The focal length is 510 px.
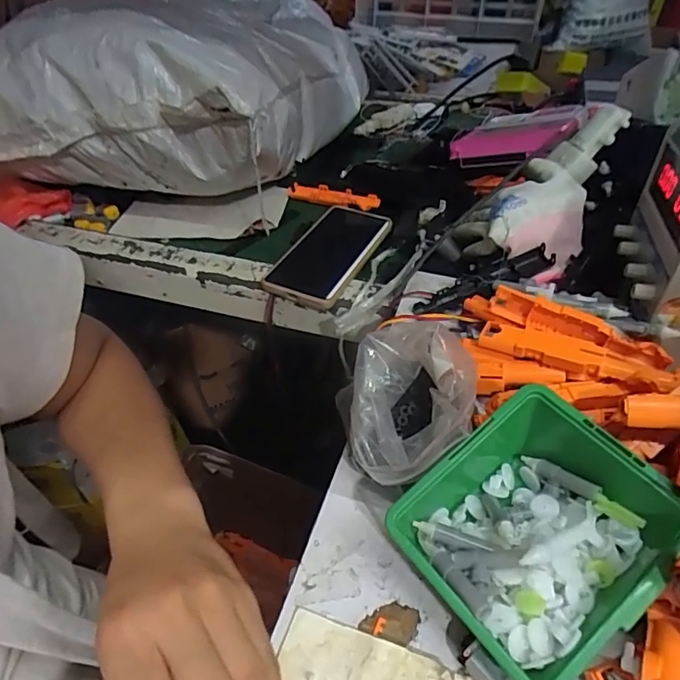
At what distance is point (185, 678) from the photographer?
0.638 ft

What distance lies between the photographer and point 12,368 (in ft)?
0.923

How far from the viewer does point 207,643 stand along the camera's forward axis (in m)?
0.202

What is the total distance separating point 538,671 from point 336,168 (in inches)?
21.43

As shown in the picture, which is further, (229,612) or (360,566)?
(360,566)

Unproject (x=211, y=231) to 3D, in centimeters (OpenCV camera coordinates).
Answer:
(-15.4, -13.0, 61.3)

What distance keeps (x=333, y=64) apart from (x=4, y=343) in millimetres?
625

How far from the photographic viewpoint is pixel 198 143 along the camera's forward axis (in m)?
0.514

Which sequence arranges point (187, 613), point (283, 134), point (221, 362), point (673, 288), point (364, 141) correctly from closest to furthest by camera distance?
1. point (187, 613)
2. point (673, 288)
3. point (283, 134)
4. point (364, 141)
5. point (221, 362)

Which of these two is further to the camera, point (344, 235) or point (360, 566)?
point (344, 235)

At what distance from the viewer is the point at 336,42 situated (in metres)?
0.755

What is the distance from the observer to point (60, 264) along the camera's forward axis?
0.304m

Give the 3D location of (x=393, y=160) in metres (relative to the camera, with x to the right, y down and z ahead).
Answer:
(0.072, -0.243, 0.694)

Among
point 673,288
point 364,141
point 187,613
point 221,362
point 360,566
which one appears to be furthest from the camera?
point 221,362

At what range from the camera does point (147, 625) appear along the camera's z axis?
0.201 m

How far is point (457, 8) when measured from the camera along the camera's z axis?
115.9 centimetres

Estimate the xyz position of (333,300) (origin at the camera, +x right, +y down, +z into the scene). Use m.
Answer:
(-0.006, -0.037, 0.483)

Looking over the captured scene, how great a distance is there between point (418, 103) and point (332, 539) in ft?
2.469

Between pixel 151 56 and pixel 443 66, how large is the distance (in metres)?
0.706

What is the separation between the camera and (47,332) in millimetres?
301

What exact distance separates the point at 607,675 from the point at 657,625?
0.034 meters

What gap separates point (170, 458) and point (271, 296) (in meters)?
0.229

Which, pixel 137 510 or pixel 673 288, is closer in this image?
pixel 137 510
